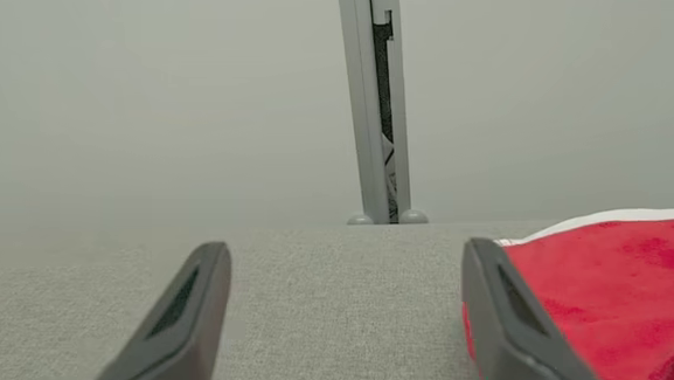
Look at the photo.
Say how far point (555, 45) is from point (248, 36). Measure in cm. Return JSON. Answer: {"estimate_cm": 36.3}
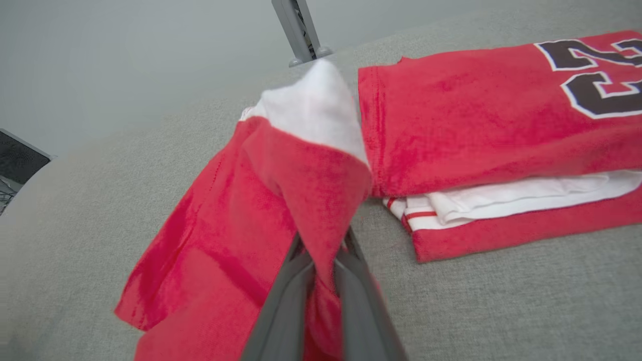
Say how far point (151, 26) is from point (509, 307). Measure in cm. Return JSON. Answer: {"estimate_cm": 75.9}
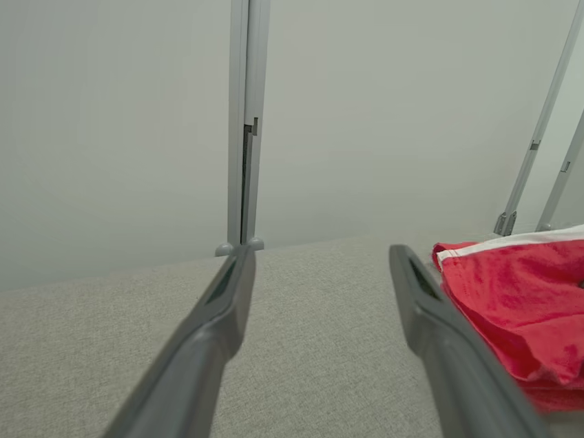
Say how far point (355, 72) is from the garment seen at (544, 313). Measure in cm. Return JSON. Answer: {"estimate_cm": 62.2}
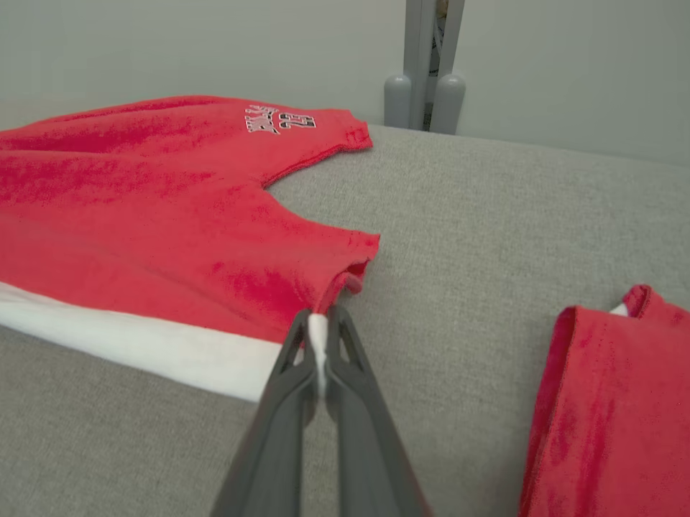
Say how far the grey post seen at (424, 64) is from the garment seen at (93, 194). Measure in cm. Return JSON. Answer: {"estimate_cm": 45.2}
